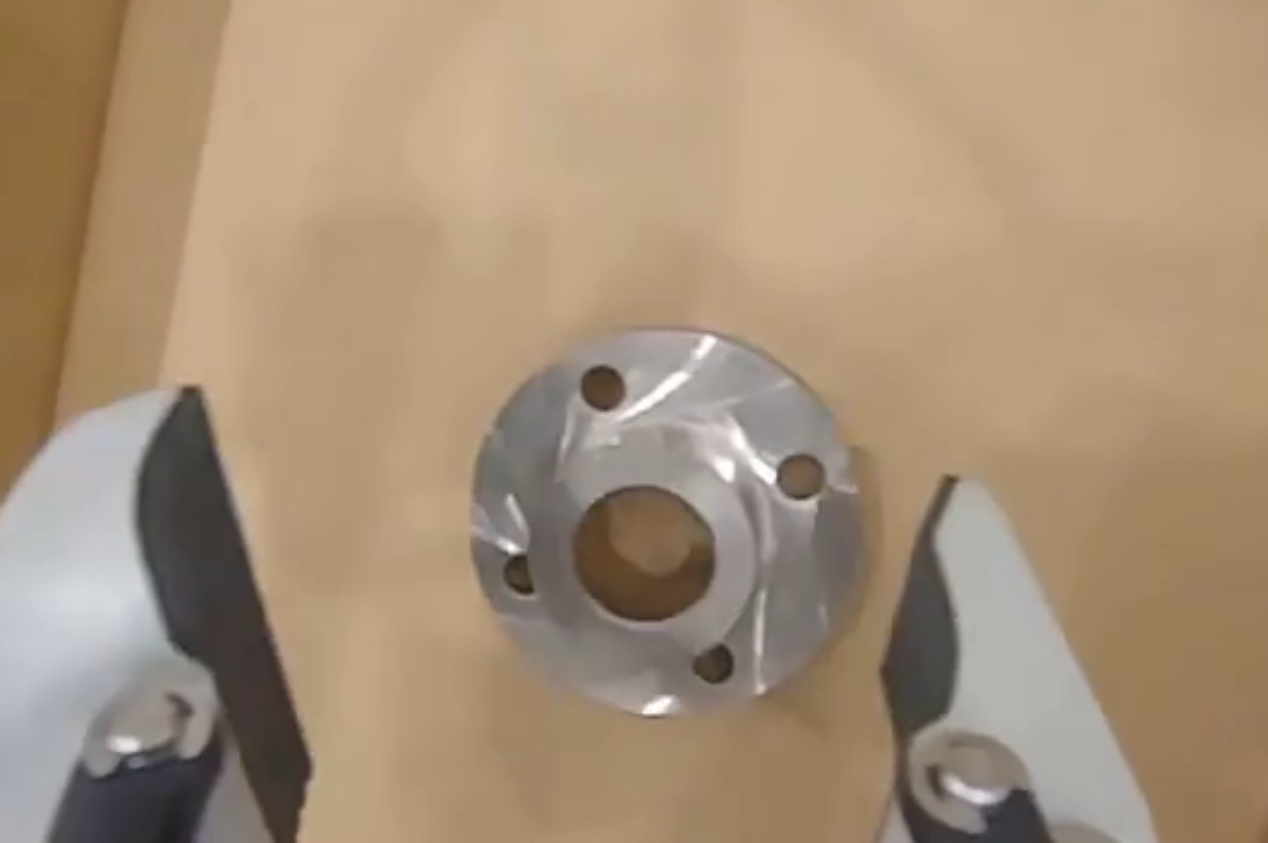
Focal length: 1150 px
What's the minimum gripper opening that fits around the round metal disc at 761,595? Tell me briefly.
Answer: Edge to edge, the round metal disc at 761,595 spans 5.5 cm.
